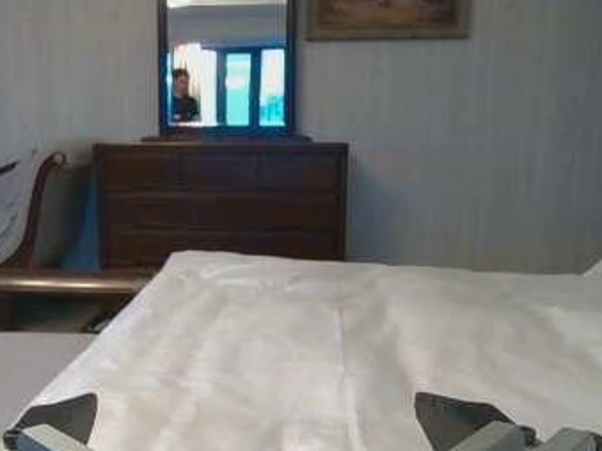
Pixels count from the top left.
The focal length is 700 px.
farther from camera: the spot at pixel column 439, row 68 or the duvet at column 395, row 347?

spot at pixel column 439, row 68

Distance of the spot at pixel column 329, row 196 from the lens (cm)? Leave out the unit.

319

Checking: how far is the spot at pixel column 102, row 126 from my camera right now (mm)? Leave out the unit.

3589

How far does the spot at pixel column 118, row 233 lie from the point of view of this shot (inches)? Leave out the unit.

126

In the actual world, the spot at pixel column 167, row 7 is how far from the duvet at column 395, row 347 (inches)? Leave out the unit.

112

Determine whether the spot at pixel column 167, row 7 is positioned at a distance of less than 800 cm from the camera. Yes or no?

yes

